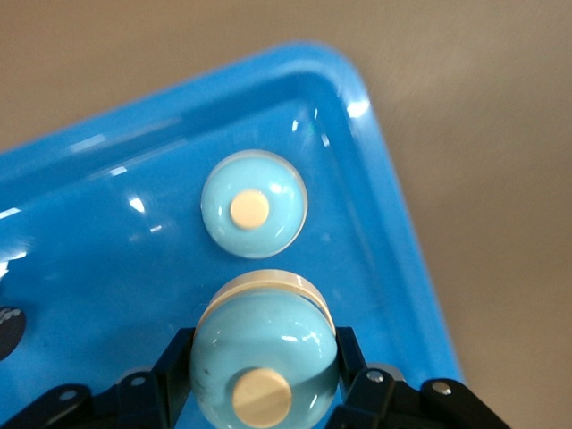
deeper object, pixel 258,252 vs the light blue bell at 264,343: Pixel 258,252
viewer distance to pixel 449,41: 21 centimeters
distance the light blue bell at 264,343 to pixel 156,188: 13 centimeters
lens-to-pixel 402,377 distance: 22 centimeters
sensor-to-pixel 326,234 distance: 22 centimeters
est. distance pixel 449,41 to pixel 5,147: 28 centimeters
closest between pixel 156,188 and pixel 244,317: Pixel 244,317
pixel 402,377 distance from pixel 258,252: 13 centimeters
